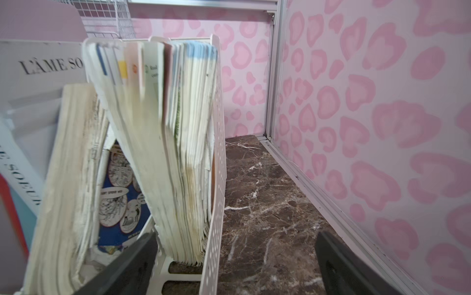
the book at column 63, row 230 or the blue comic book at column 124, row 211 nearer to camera The book.
